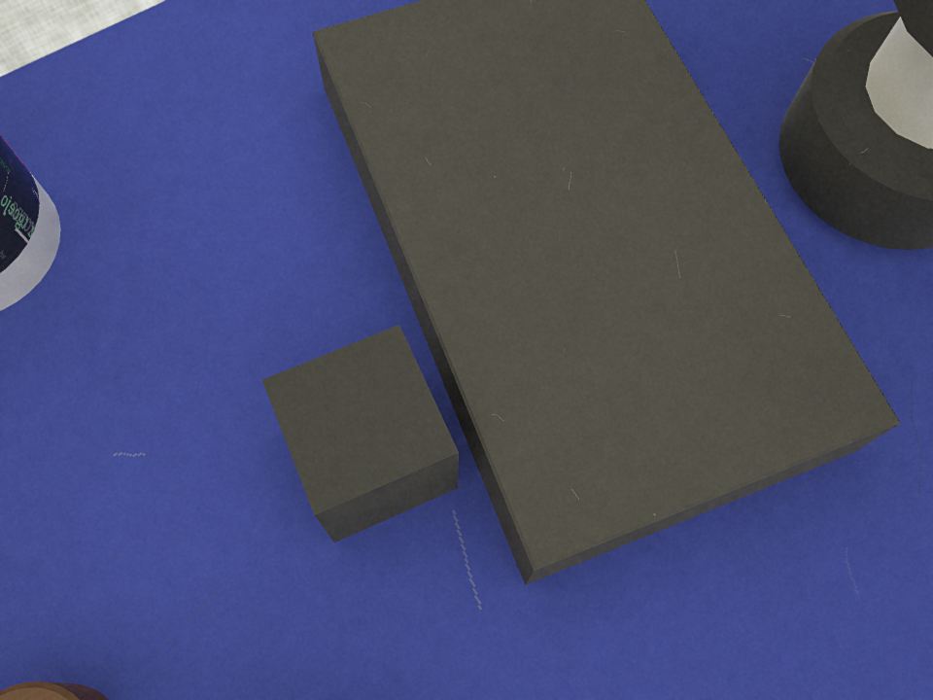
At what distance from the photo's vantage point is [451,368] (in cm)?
22.3

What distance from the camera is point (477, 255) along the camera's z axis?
0.235 m

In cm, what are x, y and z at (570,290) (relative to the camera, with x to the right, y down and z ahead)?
(2.8, -1.6, 23.2)

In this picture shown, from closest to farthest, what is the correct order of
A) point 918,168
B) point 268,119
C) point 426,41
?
1. point 918,168
2. point 426,41
3. point 268,119

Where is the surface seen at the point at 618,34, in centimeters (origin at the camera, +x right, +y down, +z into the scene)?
(4.7, -9.7, 26.5)

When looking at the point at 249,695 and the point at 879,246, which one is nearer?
the point at 249,695

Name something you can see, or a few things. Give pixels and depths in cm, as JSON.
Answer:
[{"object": "box", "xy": [591, 268], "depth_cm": 23.4}]

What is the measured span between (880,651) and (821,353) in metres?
0.079

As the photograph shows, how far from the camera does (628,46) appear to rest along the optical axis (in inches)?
10.38

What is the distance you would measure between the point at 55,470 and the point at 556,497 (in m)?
0.139

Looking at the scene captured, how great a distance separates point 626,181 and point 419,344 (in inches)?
2.99

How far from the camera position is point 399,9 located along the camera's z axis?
26.8 cm

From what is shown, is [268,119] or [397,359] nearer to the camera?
[397,359]

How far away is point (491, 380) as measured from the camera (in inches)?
8.72

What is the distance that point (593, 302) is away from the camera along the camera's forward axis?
0.756ft

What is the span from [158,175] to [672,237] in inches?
6.35

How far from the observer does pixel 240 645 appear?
0.730 feet

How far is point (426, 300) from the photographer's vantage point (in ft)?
0.755
